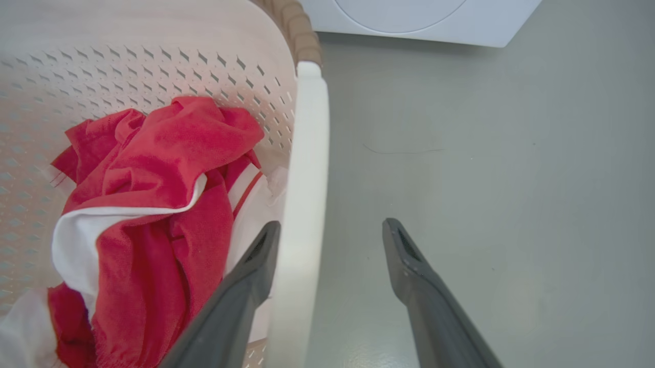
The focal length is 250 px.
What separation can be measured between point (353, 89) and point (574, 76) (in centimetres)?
20.2

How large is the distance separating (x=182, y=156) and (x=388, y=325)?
189 mm

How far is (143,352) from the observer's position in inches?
5.12

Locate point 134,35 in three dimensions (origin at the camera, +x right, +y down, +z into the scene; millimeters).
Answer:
(-110, -84, 138)

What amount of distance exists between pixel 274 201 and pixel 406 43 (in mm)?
196

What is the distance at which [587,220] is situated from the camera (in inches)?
7.78

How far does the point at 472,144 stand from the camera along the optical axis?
0.711ft

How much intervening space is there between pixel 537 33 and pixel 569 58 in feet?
0.122

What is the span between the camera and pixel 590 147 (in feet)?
0.681

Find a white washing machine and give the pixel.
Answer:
[409, 15]

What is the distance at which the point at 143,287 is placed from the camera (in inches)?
5.15

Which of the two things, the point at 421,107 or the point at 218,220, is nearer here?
the point at 218,220

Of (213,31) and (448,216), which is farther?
(448,216)

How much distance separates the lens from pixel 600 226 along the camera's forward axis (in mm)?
196

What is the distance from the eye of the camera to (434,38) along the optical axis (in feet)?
0.706

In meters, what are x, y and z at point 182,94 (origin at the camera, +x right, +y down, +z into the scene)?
(-0.101, -0.062, 0.175)

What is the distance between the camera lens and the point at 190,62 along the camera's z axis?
0.149 metres
